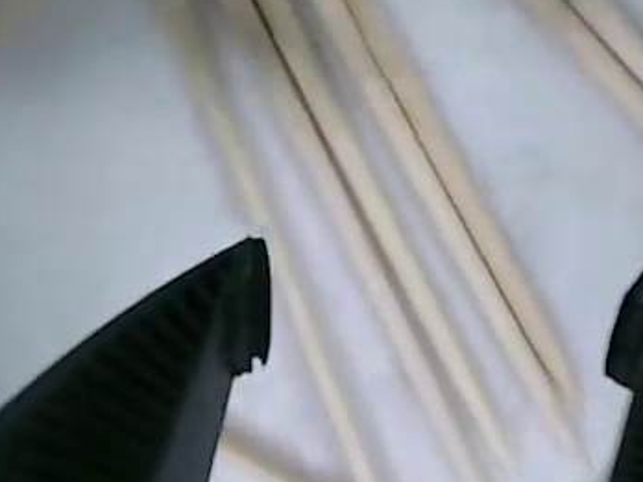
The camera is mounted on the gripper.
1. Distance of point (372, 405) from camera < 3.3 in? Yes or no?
No
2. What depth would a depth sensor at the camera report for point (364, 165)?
6.6 in
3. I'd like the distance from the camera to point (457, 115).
6.5 in
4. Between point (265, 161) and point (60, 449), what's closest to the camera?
Point (60, 449)
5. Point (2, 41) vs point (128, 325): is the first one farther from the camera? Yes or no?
Yes
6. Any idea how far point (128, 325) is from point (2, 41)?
2.8 in
